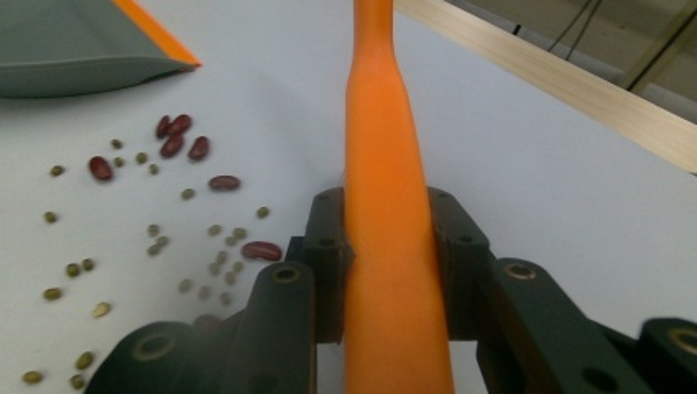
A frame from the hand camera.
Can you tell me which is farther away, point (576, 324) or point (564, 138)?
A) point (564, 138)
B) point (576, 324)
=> A) point (564, 138)
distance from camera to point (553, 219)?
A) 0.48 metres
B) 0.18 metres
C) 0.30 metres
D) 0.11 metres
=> B) 0.18 metres
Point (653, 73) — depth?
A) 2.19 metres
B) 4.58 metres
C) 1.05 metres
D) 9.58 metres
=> C) 1.05 metres
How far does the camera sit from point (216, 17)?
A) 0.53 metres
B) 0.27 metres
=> B) 0.27 metres
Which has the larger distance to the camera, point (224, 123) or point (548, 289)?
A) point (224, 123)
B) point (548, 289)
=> A) point (224, 123)
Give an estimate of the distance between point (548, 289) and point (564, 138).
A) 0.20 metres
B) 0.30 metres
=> A) 0.20 metres
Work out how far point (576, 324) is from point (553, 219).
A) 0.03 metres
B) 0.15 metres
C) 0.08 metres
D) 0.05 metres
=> B) 0.15 metres
